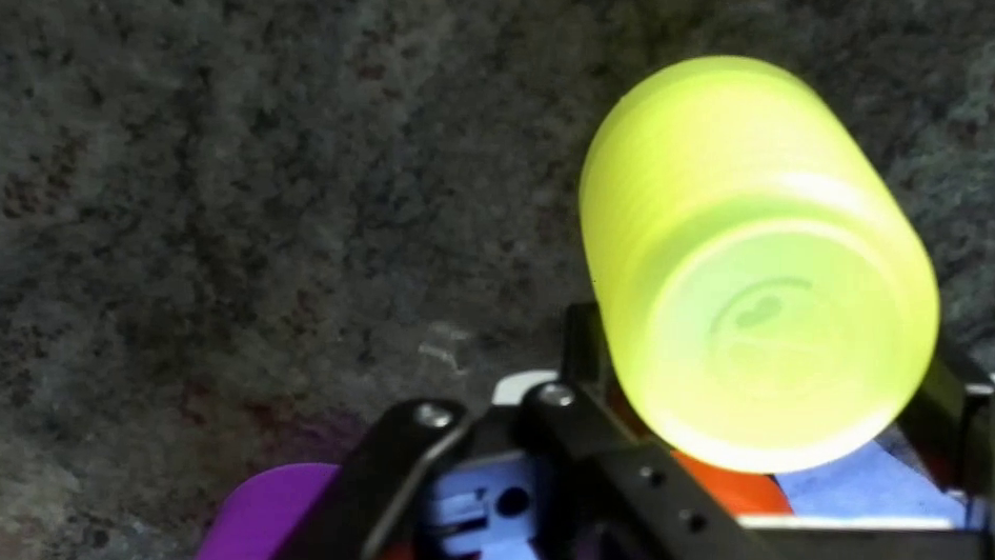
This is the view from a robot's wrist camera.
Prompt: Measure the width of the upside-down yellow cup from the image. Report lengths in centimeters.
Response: Approximately 5.5 cm.

